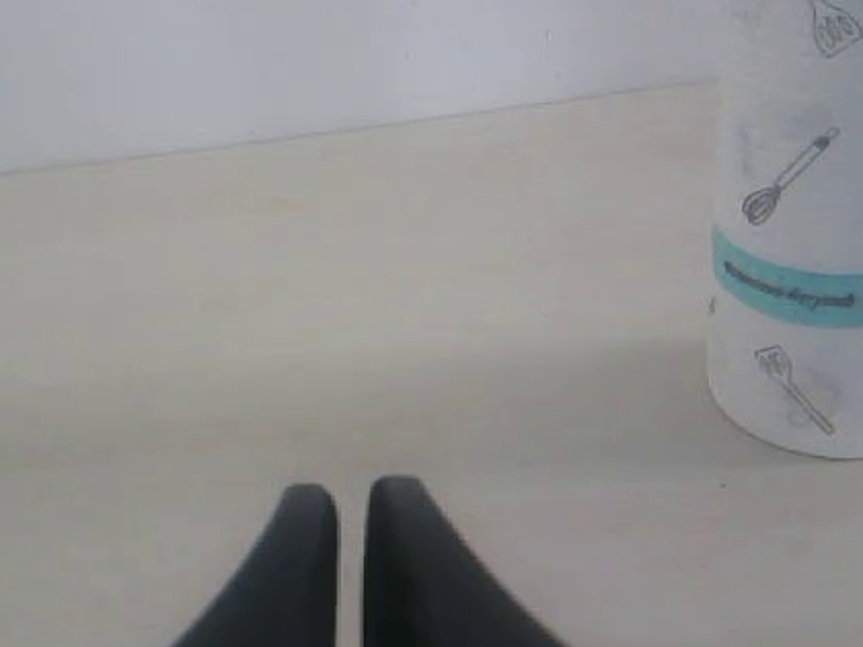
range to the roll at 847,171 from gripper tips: 257 millimetres.
